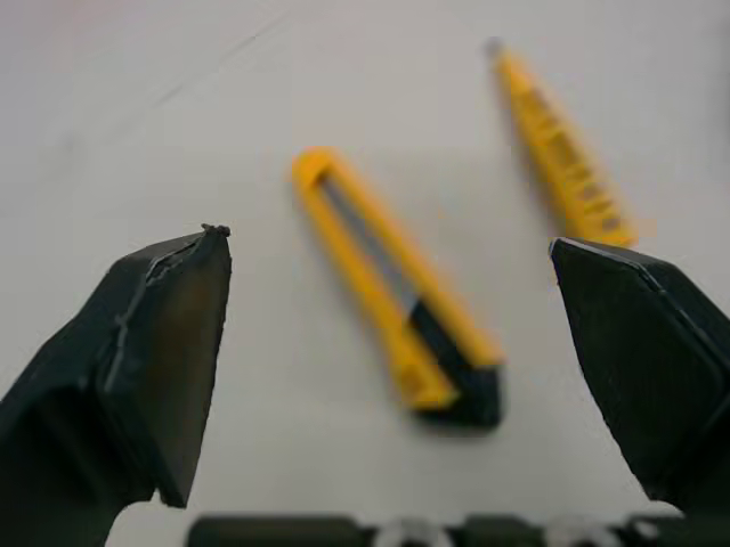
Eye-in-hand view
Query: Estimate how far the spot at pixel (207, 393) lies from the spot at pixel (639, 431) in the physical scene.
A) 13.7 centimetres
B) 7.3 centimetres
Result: B) 7.3 centimetres
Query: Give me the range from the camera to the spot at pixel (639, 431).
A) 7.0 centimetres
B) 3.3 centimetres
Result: A) 7.0 centimetres
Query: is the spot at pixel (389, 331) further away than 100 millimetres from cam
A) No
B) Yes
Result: B) Yes
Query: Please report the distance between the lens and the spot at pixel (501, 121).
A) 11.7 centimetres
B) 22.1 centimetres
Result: B) 22.1 centimetres
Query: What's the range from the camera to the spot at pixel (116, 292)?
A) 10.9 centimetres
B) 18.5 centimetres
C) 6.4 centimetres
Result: C) 6.4 centimetres
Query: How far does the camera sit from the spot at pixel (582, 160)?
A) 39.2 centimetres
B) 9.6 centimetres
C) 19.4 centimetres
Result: C) 19.4 centimetres
